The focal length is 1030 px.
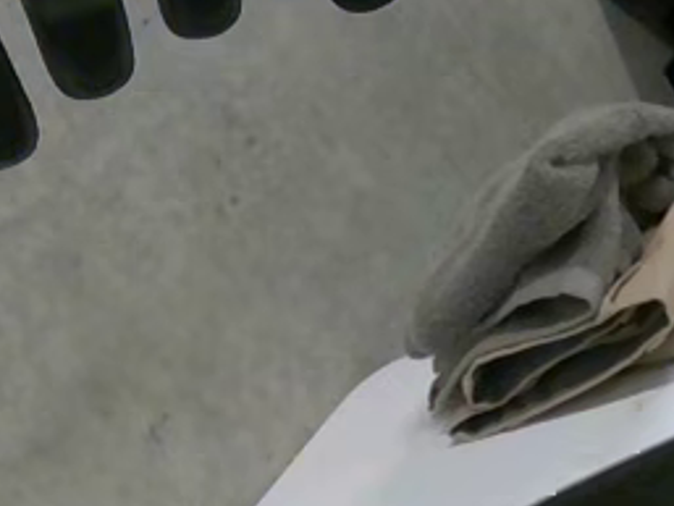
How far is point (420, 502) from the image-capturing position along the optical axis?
2.137ft

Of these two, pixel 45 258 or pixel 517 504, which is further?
pixel 45 258

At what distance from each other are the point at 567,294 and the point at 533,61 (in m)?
0.944

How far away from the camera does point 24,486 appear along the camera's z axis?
730 mm

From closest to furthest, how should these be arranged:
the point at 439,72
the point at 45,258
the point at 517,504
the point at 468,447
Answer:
the point at 517,504, the point at 468,447, the point at 45,258, the point at 439,72

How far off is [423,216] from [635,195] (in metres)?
0.533

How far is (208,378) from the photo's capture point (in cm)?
87.8

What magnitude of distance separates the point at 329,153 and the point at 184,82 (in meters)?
0.181

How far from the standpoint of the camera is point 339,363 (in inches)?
39.34

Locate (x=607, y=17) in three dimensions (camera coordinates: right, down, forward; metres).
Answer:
(0.444, -0.384, 1.723)

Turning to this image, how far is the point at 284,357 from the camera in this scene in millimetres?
951

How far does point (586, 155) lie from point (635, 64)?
4.046 feet

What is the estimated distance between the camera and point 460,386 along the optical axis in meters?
0.687

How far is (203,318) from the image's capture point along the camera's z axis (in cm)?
90.0

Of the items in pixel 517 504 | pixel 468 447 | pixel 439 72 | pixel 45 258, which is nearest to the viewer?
pixel 517 504

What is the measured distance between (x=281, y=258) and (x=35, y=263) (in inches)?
10.26

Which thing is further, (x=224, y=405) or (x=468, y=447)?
(x=224, y=405)

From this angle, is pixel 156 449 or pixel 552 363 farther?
pixel 156 449

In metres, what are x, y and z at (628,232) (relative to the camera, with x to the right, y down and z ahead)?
(0.172, -0.012, 0.605)

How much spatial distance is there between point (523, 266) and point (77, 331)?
36.6 centimetres

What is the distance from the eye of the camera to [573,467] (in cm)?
56.1

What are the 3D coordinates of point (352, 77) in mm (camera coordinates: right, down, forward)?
(19, -192, 1174)

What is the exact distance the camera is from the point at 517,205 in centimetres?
61.6
